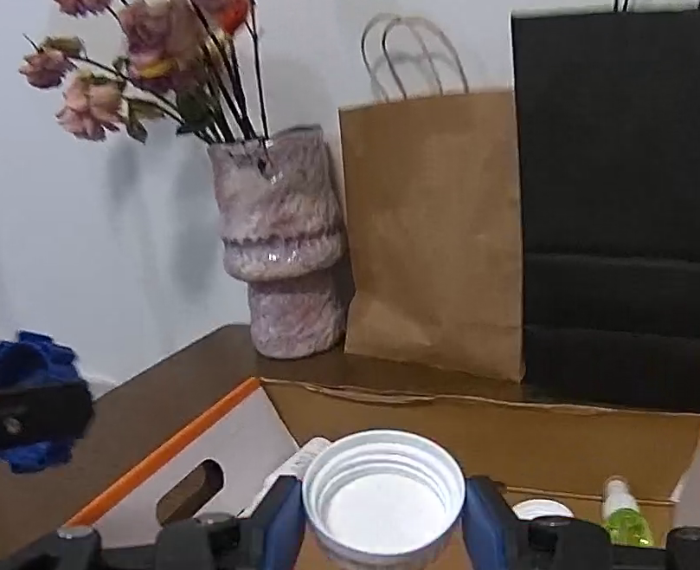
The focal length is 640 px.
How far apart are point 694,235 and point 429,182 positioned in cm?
25.6

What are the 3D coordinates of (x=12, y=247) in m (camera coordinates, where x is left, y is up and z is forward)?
(0.681, 0.087, 1.174)

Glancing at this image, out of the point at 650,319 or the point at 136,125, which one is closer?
the point at 650,319

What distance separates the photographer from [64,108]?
610 millimetres

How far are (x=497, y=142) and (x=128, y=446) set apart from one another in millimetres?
437

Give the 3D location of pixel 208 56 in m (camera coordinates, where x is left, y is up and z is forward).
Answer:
(0.141, 0.226, 0.599)

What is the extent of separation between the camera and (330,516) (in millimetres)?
137

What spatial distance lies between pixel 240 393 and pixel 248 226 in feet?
0.79

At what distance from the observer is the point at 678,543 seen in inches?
3.20

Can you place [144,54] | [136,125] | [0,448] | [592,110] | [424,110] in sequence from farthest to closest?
[136,125] > [424,110] > [144,54] > [592,110] > [0,448]

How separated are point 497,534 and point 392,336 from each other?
0.56 m

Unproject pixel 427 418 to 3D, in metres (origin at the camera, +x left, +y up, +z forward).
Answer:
(-0.053, -0.092, 0.437)

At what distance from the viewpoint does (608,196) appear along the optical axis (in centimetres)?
47.9

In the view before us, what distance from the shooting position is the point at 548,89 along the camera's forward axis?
48.4cm

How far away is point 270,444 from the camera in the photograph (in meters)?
0.47

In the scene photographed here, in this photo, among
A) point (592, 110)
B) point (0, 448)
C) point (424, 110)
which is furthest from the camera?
point (424, 110)

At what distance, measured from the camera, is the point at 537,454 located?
404 millimetres

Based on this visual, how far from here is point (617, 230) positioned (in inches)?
18.96

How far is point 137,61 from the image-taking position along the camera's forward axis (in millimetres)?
555

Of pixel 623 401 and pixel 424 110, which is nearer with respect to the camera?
pixel 623 401

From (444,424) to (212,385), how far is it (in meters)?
0.32

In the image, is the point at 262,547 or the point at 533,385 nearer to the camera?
the point at 262,547

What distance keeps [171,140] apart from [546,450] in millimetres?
670
